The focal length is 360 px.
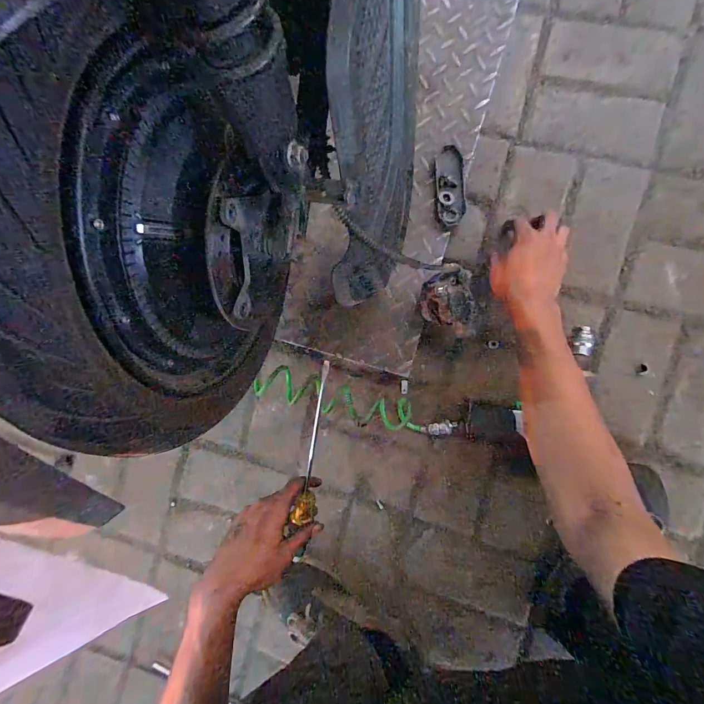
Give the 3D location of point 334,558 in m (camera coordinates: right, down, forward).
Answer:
(-0.030, 0.349, 0.600)

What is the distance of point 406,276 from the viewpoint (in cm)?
57.8

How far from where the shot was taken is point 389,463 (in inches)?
24.31

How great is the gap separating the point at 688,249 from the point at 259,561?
74.6cm

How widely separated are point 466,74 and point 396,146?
1.174 ft

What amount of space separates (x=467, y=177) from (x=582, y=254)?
0.221 m

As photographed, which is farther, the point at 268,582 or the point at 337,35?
the point at 268,582

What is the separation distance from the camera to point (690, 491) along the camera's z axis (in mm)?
545

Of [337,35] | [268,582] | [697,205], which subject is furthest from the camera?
[697,205]

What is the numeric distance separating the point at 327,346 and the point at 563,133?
506 mm

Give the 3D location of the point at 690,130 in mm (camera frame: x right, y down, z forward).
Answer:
(517, -338, 546)

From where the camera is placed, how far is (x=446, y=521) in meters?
0.602

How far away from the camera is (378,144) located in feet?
1.141

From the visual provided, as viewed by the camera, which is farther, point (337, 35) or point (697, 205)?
point (697, 205)

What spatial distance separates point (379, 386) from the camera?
59.8cm

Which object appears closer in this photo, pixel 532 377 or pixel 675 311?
pixel 532 377

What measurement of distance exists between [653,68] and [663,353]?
1.460 ft

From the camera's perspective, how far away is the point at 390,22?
0.286 meters

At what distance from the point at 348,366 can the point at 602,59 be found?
0.632 metres

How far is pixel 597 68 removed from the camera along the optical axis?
0.565 metres

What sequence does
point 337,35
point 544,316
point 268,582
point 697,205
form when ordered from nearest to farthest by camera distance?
point 337,35 → point 268,582 → point 544,316 → point 697,205

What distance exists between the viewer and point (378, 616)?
57.9cm

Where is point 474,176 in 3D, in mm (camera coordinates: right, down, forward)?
(202, -288, 586)
